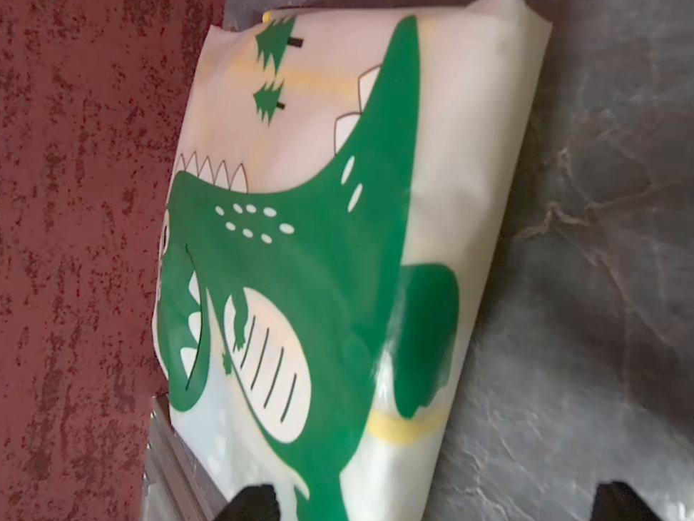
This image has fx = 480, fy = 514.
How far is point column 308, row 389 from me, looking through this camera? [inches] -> 6.5
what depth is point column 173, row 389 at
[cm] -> 27.3
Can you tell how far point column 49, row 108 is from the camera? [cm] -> 37.7
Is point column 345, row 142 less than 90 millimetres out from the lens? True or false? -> False
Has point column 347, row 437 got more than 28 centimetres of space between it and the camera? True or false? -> False
